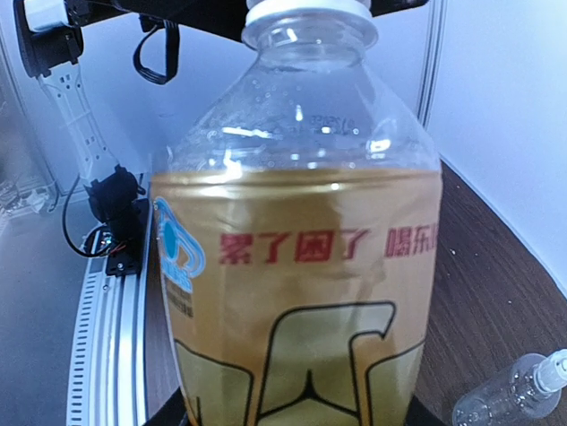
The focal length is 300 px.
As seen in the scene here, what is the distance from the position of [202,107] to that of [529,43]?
27.53 inches

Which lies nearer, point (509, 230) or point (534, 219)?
point (534, 219)

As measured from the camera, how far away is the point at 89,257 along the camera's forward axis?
500mm

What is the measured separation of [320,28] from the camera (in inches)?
2.46

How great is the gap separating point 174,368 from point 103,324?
14.5 centimetres

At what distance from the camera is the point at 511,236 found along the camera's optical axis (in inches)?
19.56

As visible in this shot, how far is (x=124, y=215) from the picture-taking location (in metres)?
0.488

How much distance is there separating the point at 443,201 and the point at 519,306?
27.6 cm

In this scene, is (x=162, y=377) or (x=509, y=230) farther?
(x=509, y=230)

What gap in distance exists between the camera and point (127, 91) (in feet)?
1.856

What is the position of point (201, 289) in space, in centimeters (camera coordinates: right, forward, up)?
(-1.5, 5.2, -1.4)

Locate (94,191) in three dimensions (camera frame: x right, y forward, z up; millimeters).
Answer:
(-299, 417, 33)

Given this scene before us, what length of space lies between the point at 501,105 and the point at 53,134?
3.267 ft

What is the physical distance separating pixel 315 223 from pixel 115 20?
652mm

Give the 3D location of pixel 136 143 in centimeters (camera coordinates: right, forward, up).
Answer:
(-34.6, 64.8, 16.2)

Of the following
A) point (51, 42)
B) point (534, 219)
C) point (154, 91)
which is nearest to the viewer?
point (51, 42)

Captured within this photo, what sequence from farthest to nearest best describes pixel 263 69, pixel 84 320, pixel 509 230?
pixel 509 230
pixel 84 320
pixel 263 69

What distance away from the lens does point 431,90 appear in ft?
2.324

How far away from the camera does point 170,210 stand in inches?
2.14

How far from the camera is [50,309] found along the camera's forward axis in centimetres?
40.8

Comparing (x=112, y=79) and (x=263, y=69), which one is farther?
(x=112, y=79)

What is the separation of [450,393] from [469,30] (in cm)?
71.5

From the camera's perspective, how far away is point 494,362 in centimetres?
32.3
